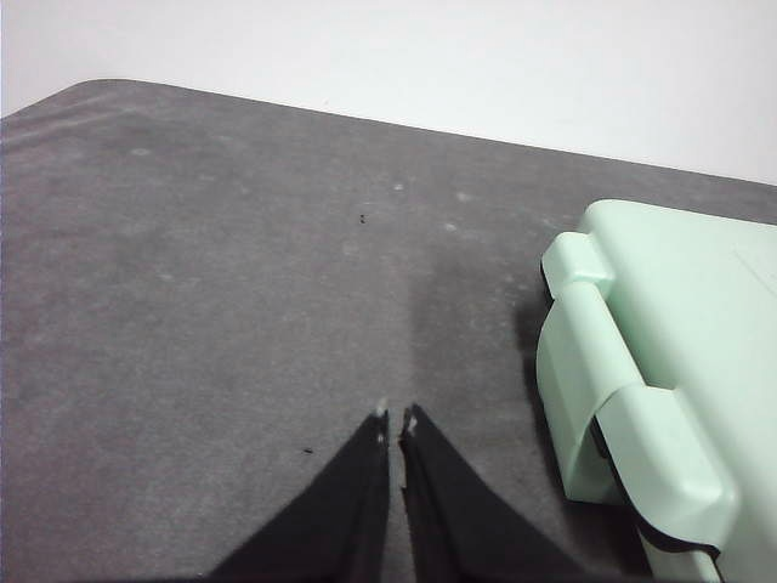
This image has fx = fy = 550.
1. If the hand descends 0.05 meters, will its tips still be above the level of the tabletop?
yes
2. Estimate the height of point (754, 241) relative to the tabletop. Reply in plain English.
Point (754, 241) is 0.088 meters above the tabletop.
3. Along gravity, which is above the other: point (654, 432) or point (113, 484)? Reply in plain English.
Of point (654, 432) and point (113, 484), point (654, 432) is higher.
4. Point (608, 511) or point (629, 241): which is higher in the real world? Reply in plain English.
The one that's higher is point (629, 241).
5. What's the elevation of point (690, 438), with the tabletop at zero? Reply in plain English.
Measured up from the tabletop, point (690, 438) is at 0.077 meters.
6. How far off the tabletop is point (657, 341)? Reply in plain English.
Point (657, 341) is 0.080 meters above the tabletop.
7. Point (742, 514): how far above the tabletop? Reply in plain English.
Relative to the tabletop, the height of point (742, 514) is 0.074 meters.
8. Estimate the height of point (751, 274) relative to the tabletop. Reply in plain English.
Point (751, 274) is 0.087 meters above the tabletop.
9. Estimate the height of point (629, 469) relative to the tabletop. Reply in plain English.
Relative to the tabletop, the height of point (629, 469) is 0.063 meters.
